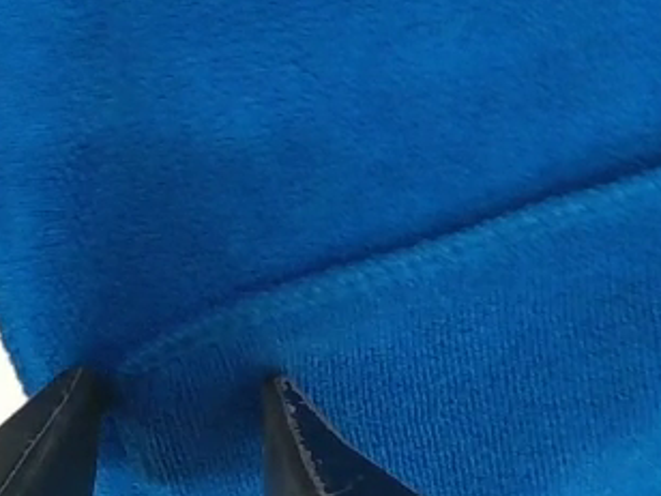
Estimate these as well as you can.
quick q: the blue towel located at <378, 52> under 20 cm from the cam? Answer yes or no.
yes
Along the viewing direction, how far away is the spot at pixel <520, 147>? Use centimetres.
~14.4 cm
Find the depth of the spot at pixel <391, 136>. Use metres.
~0.140 m
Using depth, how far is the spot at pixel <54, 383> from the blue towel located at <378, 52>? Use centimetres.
~7.4 cm
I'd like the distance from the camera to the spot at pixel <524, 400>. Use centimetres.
~16.2 cm
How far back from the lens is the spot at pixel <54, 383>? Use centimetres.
~13.2 cm
